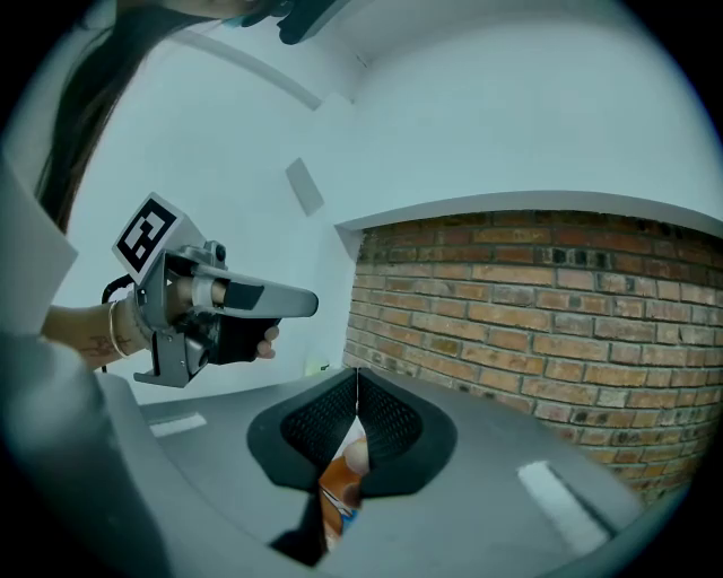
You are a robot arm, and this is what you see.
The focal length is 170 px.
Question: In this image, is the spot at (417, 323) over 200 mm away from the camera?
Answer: Yep

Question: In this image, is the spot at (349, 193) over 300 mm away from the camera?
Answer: Yep

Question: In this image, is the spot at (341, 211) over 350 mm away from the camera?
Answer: Yep

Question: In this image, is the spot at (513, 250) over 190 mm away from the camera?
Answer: Yep

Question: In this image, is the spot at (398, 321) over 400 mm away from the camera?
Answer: Yep

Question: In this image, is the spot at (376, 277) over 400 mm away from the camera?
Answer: Yep

